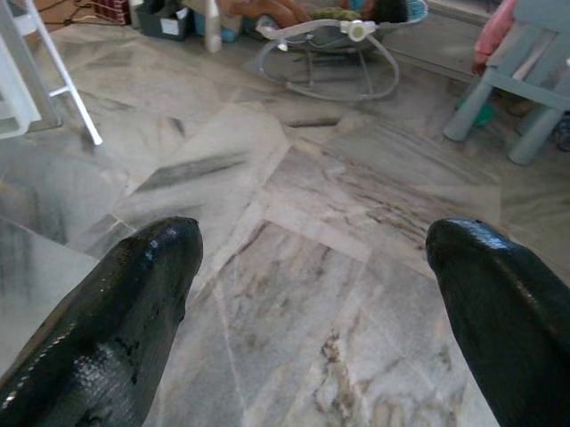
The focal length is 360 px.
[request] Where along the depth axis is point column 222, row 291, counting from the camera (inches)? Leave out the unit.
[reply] 34.1
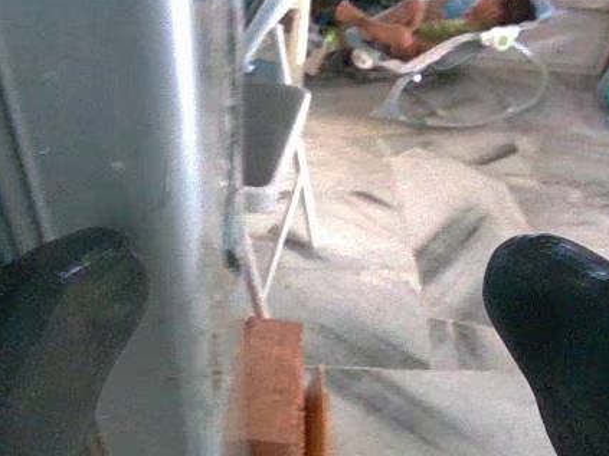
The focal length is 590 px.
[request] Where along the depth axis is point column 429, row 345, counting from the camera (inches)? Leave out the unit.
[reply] 42.4
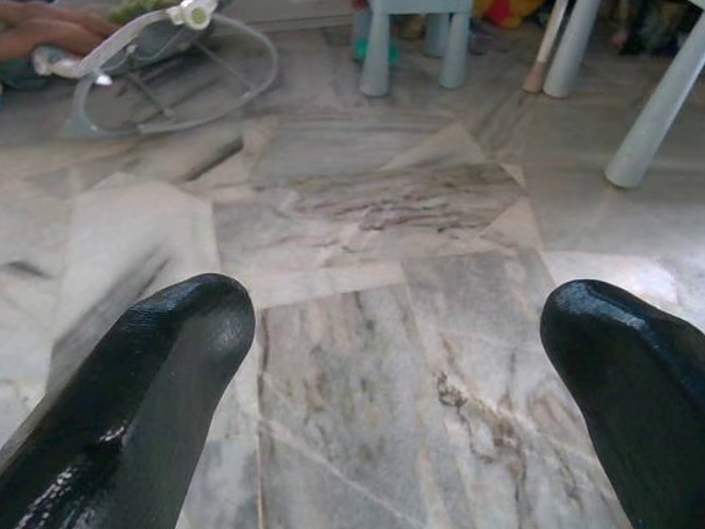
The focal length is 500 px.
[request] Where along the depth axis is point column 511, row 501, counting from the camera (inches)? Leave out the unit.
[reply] 29.4
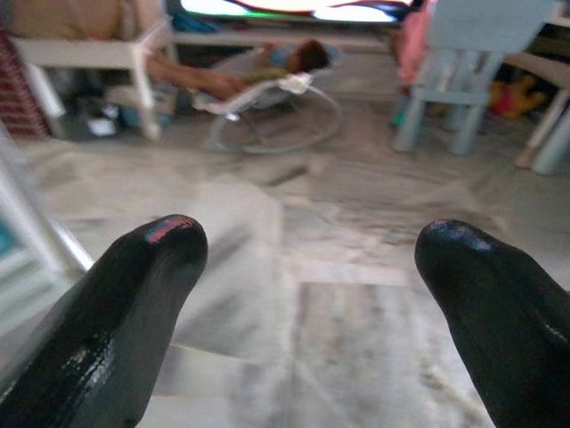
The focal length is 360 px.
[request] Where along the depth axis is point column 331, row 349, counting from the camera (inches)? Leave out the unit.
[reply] 34.5
